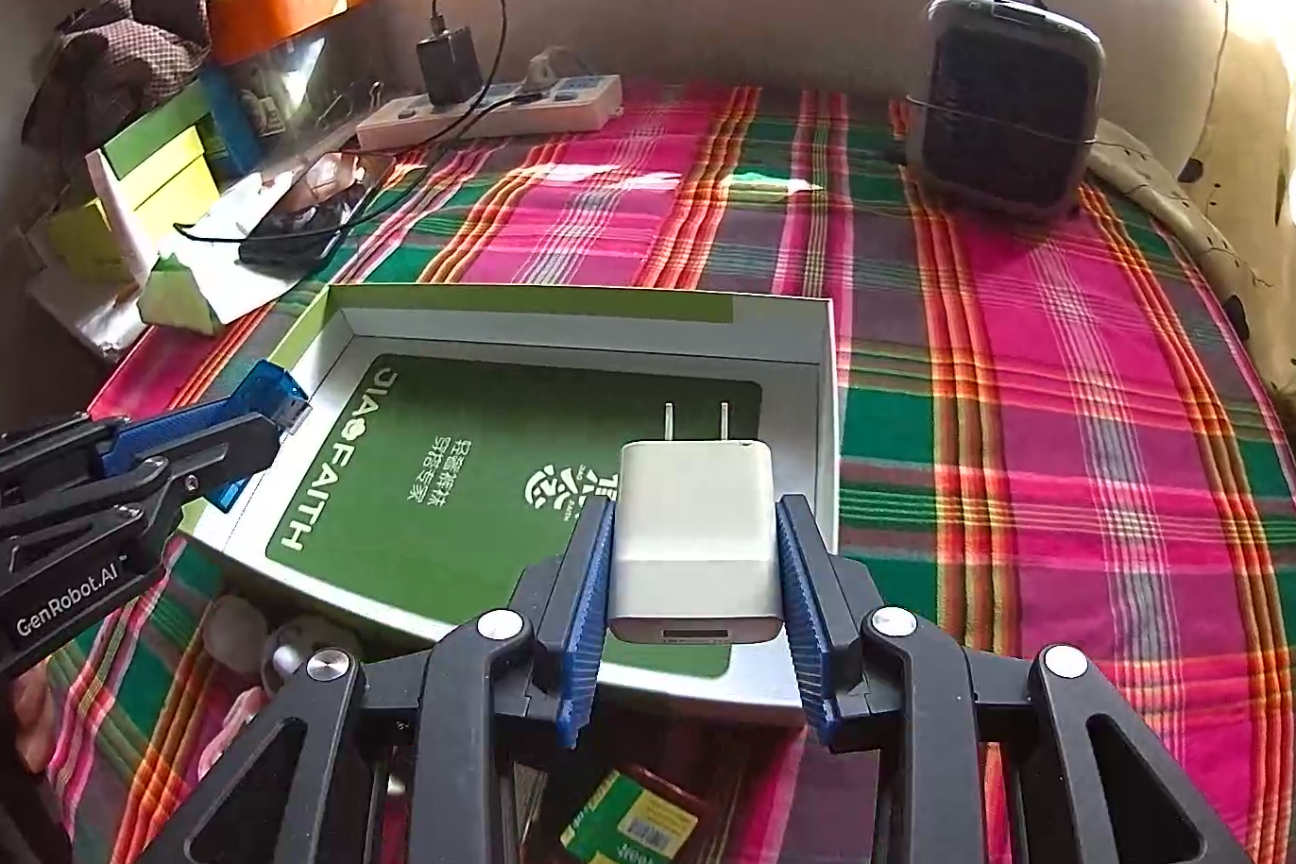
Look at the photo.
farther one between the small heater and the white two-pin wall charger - the small heater
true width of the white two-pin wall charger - 3 centimeters
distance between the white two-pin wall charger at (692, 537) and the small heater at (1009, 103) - 30 centimeters
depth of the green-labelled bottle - 10 centimeters
